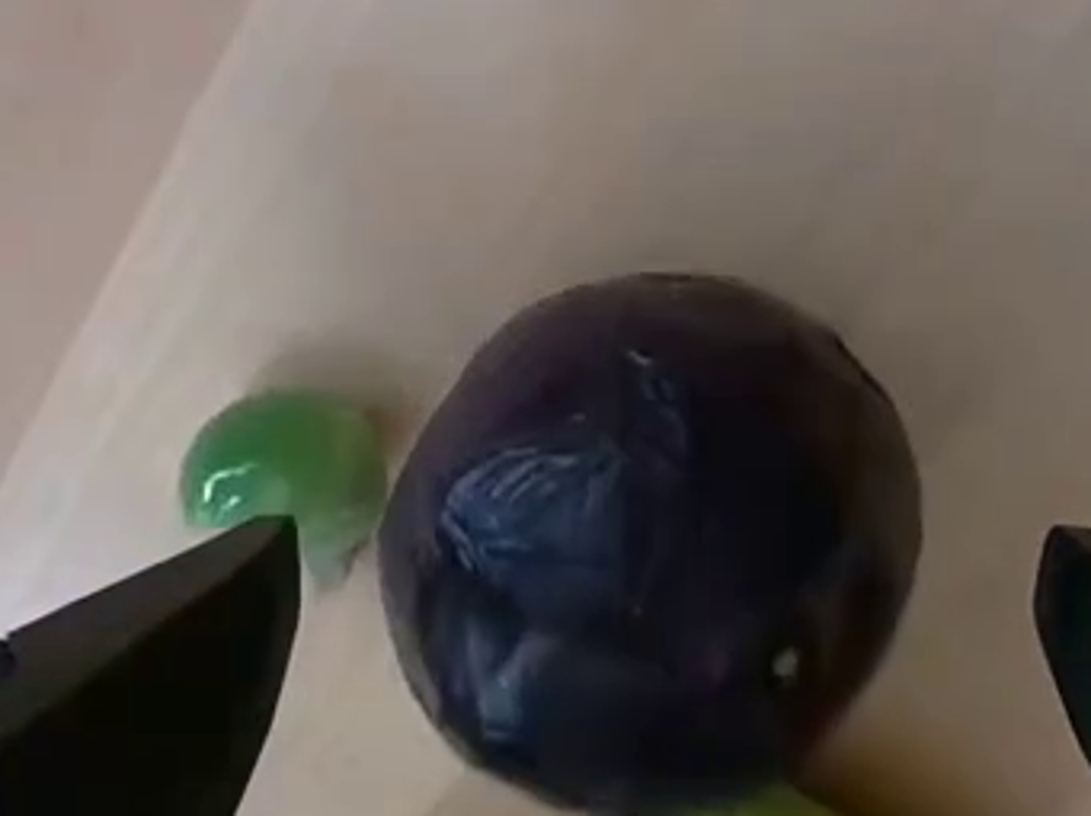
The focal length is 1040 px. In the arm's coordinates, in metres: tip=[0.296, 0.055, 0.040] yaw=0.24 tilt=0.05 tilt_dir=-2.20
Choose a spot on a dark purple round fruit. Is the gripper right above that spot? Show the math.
Dark purple round fruit: at (651, 548)
Spot straight below the gripper: (643, 578)
Gap right in the image: about 0.000 m
Gap up in the image: about 0.006 m
Image right, in the arm's axes = (cos(yaw), sin(yaw)) = (cos(0.24), sin(0.24)) = (0.971, 0.238)
Image up, in the arm's axes = (-sin(yaw), cos(yaw)) = (-0.238, 0.971)
Move = gap right * image right + gap up * image up = 0.000 * (0.971, 0.238) + 0.006 * (-0.238, 0.971) = (-0.001, 0.006) m
Target = tip + move = (0.296, 0.055) + (-0.001, 0.006) = (0.295, 0.061) m
Distance to move = sqrt((-0.001)^2 + 0.006^2) = 0.006 m
Lined up (within 0.02 m)? 0.006 < 0.02, so yes
